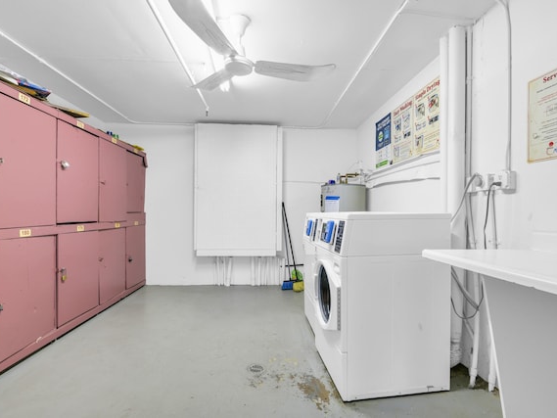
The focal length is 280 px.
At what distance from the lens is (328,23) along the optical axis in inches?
72.6

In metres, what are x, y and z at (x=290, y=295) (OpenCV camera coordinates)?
(0.16, 1.12, 3.61)

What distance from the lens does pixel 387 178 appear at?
123 inches

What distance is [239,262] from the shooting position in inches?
160

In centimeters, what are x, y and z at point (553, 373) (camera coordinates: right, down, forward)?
(117, 70, 116)

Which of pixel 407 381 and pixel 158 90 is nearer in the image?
pixel 407 381

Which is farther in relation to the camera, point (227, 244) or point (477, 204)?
point (227, 244)

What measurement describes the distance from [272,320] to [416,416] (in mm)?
1532

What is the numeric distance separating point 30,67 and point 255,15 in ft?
6.96

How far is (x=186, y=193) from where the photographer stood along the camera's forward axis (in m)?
4.10

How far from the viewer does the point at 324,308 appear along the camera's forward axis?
6.40 ft

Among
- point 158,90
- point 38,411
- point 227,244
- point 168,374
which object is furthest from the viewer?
point 227,244

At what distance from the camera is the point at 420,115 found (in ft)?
8.02

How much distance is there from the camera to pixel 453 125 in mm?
1844

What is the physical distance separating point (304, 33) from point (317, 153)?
90.2 inches

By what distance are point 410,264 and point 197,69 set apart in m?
2.33

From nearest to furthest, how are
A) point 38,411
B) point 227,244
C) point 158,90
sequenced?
1. point 38,411
2. point 158,90
3. point 227,244

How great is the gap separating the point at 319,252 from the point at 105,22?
2132 millimetres

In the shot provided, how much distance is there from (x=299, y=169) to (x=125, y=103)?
2.36m

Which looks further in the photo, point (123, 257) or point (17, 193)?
point (123, 257)

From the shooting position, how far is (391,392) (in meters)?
1.59

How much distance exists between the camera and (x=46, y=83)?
279cm

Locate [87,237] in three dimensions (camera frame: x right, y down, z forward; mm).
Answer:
(-1856, 277, 2750)
